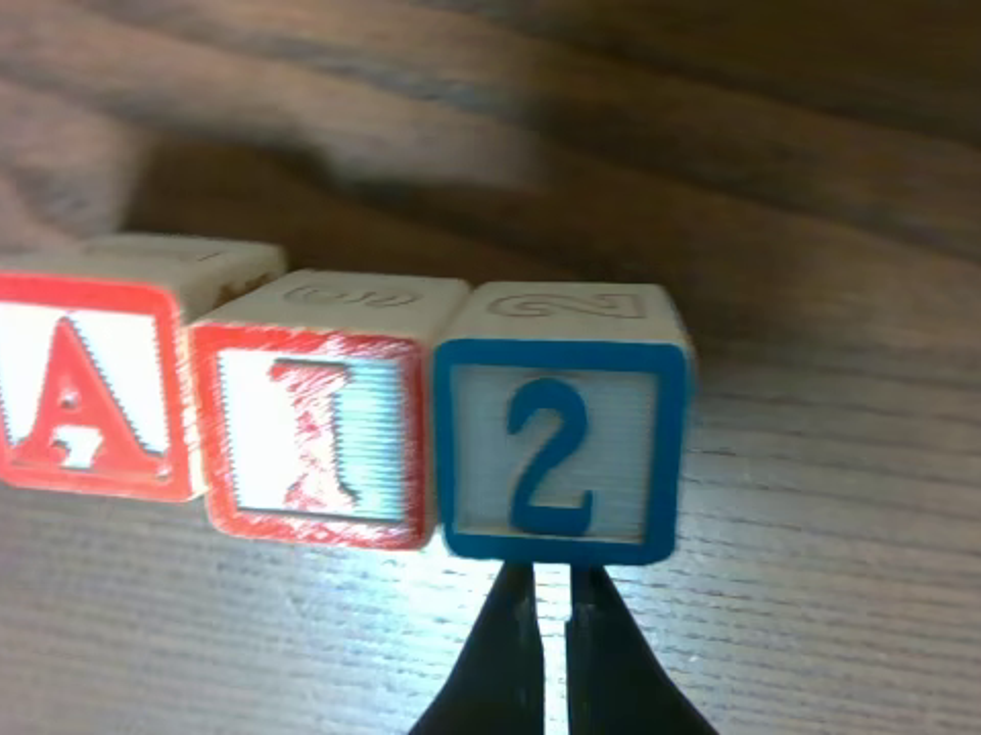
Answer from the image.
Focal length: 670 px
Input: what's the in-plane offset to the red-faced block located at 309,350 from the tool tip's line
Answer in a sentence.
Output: The alignment correction needed for the red-faced block located at 309,350 in the end effector's frame is 26mm left and 40mm up.
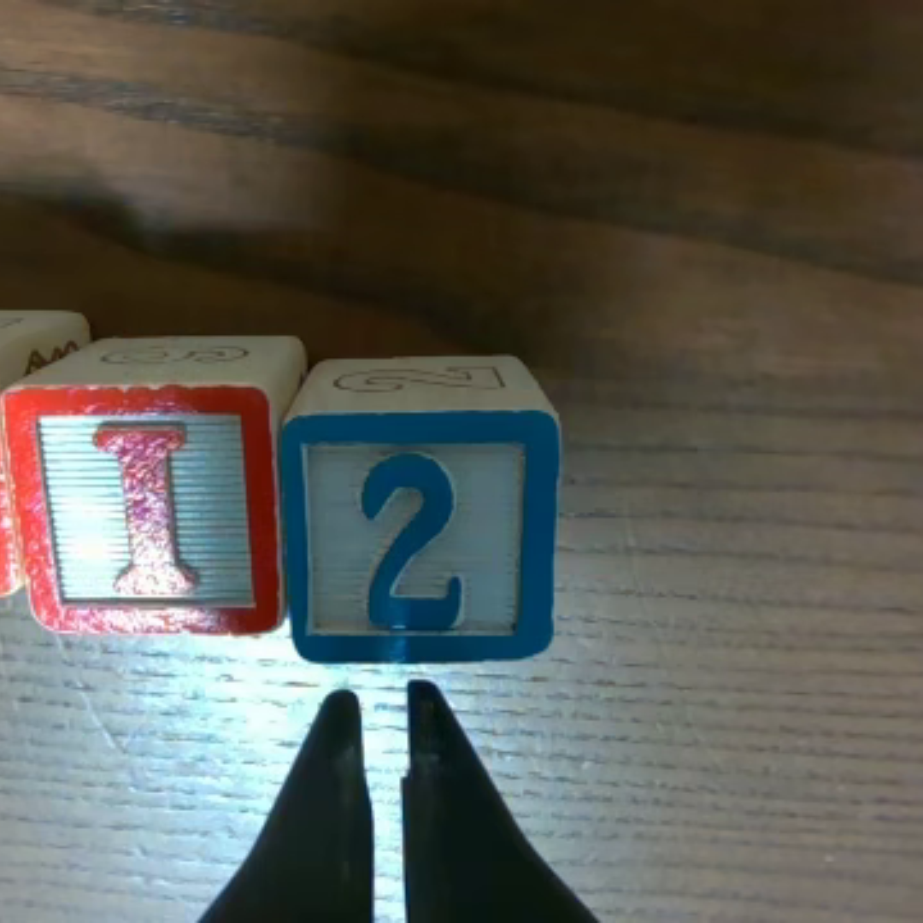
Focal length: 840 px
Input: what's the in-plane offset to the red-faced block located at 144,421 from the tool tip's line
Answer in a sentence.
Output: The alignment correction needed for the red-faced block located at 144,421 in the end effector's frame is 23mm left and 38mm up.
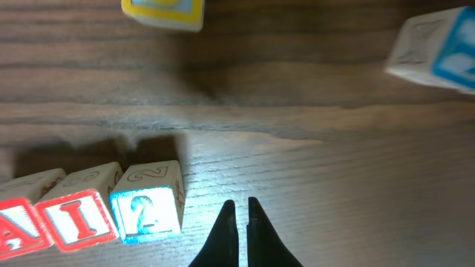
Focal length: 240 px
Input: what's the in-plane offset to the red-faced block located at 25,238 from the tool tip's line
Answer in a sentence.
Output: The alignment correction needed for the red-faced block located at 25,238 in the end effector's frame is 99mm left and 22mm down.
